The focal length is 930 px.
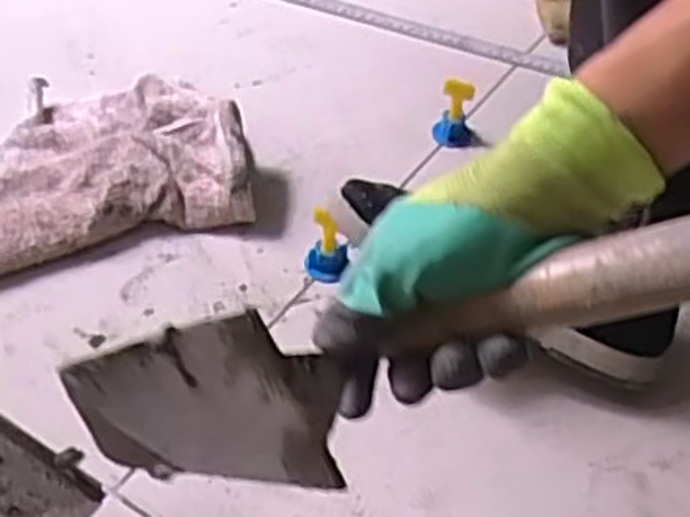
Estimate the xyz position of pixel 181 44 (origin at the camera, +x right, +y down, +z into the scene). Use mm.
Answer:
(-150, -195, 854)

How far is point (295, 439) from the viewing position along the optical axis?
0.42m

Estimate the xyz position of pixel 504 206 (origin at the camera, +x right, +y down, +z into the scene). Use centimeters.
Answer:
(6.4, -2.1, 37.7)

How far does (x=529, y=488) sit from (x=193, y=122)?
1.218 feet

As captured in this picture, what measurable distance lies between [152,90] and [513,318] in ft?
1.57

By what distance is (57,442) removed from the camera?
1.867ft

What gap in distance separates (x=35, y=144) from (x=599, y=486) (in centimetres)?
49.2

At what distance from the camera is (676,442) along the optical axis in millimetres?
596

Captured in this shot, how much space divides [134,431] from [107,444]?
3.0cm

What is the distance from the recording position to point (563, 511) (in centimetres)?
55.8

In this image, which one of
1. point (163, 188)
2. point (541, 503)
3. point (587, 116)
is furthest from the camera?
point (163, 188)

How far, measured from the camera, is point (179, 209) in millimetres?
692

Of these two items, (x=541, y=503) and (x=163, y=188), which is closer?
(x=541, y=503)

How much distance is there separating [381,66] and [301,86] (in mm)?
80

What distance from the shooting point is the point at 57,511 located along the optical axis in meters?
0.55

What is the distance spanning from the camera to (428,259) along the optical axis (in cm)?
37.6

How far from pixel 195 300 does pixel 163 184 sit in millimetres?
96

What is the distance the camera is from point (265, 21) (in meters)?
0.90

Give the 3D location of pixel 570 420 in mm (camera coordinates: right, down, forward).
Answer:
(146, 105, 601)

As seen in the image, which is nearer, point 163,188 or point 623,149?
point 623,149

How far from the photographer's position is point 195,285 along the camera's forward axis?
0.66 meters

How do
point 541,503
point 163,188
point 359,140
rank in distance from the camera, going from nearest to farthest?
point 541,503 → point 163,188 → point 359,140

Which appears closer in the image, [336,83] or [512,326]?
[512,326]
